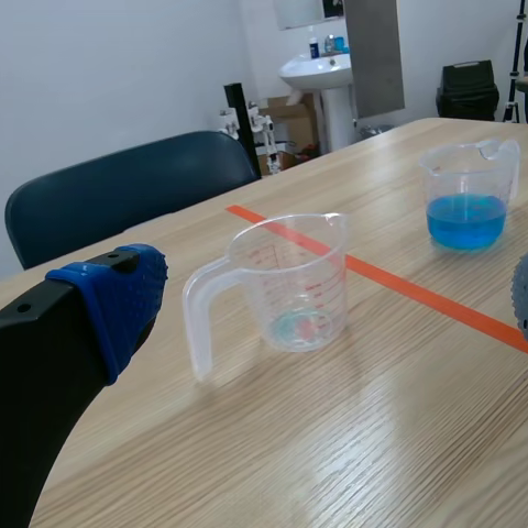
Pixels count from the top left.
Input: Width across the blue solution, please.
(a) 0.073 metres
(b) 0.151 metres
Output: (a)
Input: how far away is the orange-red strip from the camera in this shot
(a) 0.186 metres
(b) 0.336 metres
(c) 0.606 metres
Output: (b)
